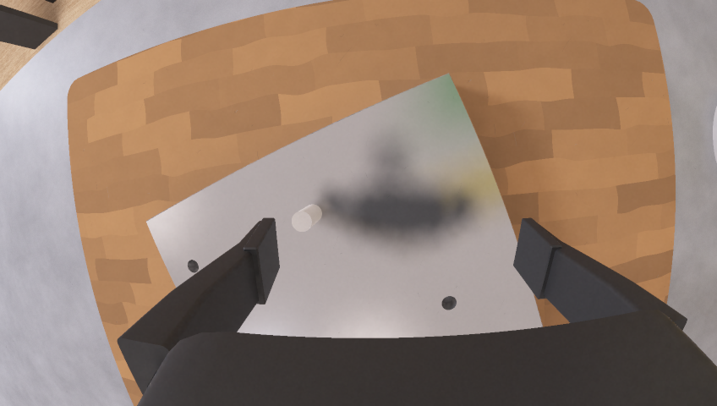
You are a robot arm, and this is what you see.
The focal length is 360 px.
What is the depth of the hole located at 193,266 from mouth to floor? 0.8cm
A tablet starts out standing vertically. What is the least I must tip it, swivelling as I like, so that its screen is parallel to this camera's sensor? 81 deg
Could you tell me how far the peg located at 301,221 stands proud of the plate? 2.7cm
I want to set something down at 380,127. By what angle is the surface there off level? 0 deg
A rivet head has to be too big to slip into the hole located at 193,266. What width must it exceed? 0.9cm
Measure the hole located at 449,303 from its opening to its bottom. 1.1cm
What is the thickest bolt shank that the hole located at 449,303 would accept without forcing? 0.9cm
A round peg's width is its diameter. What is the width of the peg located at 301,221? 1.0cm
